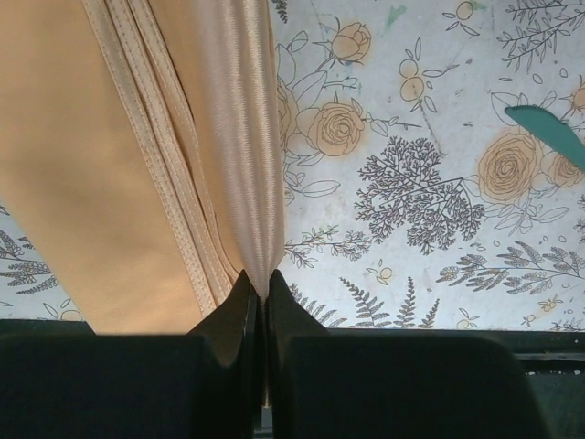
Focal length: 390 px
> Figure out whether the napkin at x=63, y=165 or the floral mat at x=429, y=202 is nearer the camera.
The napkin
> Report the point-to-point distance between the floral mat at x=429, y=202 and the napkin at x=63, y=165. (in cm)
18.5cm
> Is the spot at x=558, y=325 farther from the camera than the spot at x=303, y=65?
Yes
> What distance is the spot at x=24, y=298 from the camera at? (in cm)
18.7cm
